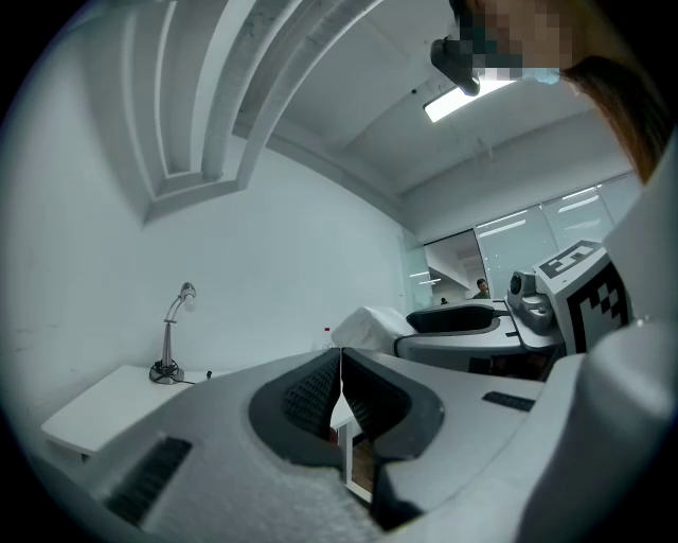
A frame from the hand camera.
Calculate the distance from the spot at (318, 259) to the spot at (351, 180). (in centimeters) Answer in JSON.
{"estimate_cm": 139.0}
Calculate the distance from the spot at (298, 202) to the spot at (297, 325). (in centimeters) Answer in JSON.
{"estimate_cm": 91.6}
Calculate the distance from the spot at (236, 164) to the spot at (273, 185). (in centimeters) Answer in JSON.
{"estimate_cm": 31.1}
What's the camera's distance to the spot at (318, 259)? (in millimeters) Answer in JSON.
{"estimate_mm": 1197}
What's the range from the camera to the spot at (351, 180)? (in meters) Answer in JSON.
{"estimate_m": 1.969}
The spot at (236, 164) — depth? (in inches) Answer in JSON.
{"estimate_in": 35.3}
